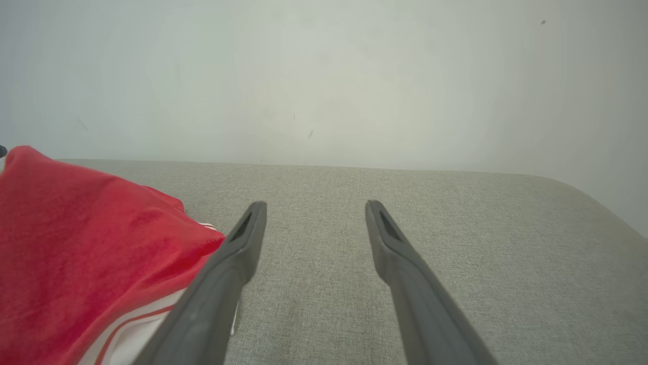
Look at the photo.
Calculate the distance from the spot at pixel (488, 160) to the spot at pixel (208, 288).
A) 1.005 meters B) 1.854 meters C) 0.544 meters
C

how about the spot at pixel (488, 160), is it farther than 0.3 meters from the camera
A) Yes B) No
A

which of the spot at pixel (136, 13) and the spot at pixel (282, 174) does the camera see from farther away
A) the spot at pixel (136, 13) B) the spot at pixel (282, 174)
A

